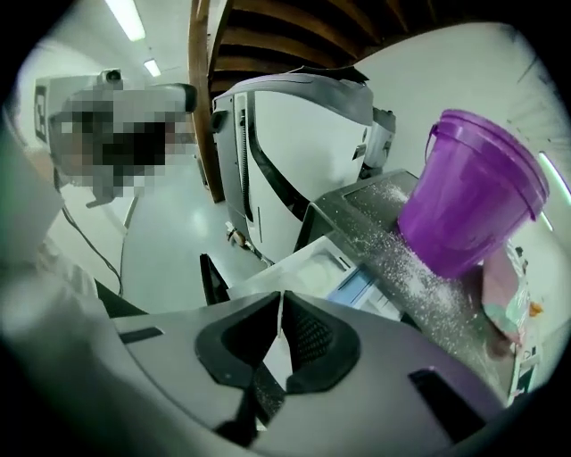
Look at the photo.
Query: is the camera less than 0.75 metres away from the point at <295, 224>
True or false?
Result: true
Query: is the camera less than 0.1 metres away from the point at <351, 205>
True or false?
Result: false
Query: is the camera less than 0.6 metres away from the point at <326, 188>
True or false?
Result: true
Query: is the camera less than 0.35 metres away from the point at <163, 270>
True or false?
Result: false
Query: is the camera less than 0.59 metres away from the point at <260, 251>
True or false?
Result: false
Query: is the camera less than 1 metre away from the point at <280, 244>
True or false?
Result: true
